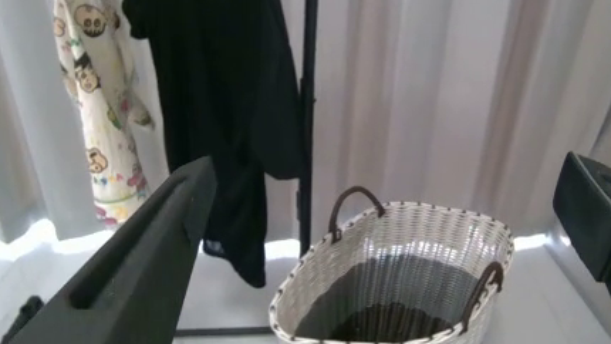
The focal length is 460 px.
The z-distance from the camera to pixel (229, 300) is 127 centimeters.
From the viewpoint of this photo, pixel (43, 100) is 129 centimeters away.
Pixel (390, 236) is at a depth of 99 centimeters.
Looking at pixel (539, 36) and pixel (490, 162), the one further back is pixel (490, 162).
